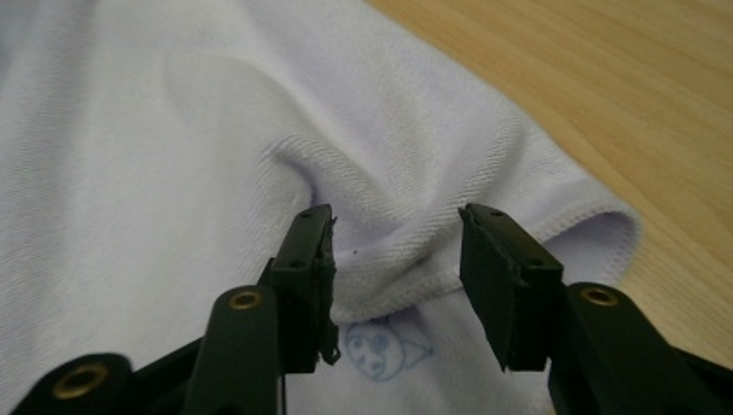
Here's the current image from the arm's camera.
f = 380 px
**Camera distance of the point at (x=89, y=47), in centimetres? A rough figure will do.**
19 cm

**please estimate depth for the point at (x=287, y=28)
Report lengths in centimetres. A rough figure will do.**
19 cm

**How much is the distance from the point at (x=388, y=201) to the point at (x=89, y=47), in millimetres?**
181 mm

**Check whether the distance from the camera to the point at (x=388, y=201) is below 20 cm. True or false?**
True

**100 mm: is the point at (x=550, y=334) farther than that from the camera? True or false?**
False

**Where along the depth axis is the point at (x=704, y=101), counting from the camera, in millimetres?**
160 mm

